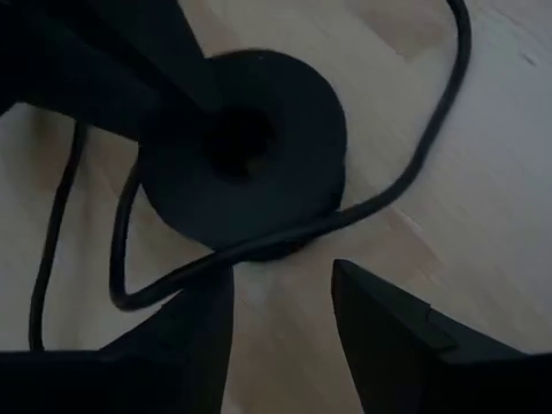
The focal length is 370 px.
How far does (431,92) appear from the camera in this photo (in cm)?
14.8

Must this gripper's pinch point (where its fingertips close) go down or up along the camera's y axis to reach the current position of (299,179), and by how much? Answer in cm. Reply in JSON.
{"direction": "up", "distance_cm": 2.7}

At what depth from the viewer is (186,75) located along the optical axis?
0.117 metres

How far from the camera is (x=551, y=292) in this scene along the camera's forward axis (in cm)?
12.2

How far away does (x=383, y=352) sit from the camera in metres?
0.076

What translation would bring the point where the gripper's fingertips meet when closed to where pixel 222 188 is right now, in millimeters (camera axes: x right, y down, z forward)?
(-21, -25, 9)

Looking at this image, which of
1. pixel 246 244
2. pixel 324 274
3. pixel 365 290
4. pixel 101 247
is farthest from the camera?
pixel 101 247

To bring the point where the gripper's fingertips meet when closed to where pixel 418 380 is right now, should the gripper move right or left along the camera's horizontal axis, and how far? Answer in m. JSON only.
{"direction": "right", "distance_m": 0.020}

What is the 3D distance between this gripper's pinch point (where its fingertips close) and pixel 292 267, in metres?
0.031

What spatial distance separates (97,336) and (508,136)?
17.5 centimetres

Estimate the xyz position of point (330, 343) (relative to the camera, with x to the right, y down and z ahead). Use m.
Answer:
(0.019, 0.047, 0.130)

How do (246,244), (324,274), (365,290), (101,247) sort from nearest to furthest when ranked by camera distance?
(365,290) → (246,244) → (324,274) → (101,247)

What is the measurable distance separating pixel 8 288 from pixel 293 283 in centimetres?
13.1

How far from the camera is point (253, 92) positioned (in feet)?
0.407

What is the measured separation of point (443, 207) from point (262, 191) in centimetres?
6.6

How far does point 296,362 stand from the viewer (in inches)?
5.14

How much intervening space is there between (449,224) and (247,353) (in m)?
0.085

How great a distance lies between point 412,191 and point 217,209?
7.2cm

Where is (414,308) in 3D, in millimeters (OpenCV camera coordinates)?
(27, 20, 74)

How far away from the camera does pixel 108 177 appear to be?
0.546ft

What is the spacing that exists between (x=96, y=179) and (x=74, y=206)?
0.052ft

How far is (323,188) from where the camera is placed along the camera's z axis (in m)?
0.116

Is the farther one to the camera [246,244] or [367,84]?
[367,84]

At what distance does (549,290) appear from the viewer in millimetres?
123

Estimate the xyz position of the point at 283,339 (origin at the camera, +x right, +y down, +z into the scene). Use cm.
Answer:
(0.2, 4.7, 13.3)

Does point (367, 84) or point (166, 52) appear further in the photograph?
point (367, 84)

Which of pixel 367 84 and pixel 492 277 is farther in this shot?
pixel 367 84
